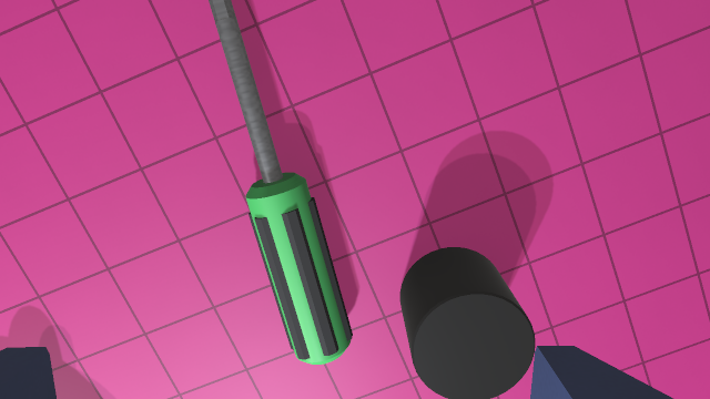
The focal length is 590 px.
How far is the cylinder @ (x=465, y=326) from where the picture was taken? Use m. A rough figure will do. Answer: It's about 0.19 m away.
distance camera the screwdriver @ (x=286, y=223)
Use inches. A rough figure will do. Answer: About 8 in.
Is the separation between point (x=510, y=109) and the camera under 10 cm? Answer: Nope
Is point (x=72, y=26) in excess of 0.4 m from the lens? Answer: Nope
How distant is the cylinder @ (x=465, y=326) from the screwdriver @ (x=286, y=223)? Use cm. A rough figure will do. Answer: Estimated: 7 cm.
